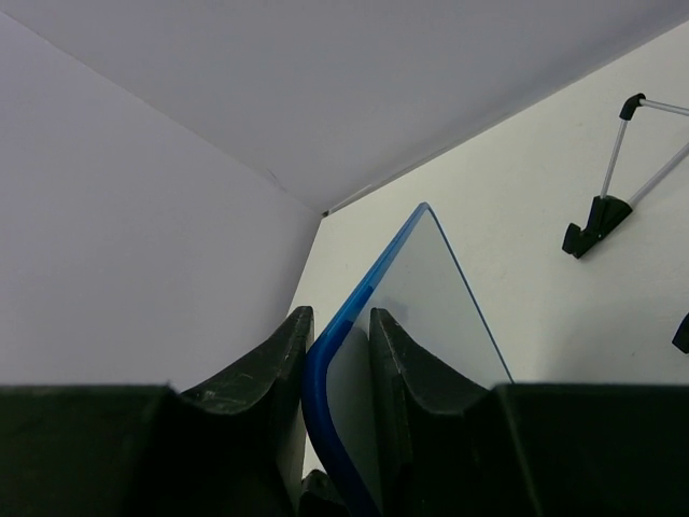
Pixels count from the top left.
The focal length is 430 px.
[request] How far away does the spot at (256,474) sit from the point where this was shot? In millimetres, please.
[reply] I'd say 63 millimetres.
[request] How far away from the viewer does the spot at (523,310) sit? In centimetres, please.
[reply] Maybe 46.8 centimetres.
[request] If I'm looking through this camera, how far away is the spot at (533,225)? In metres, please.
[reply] Somewhere near 0.521 metres.
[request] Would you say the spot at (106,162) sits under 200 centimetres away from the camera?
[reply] Yes
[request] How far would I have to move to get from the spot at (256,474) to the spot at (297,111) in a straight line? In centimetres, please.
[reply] approx 85.8 centimetres
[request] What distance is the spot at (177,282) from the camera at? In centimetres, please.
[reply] Around 88.8 centimetres.
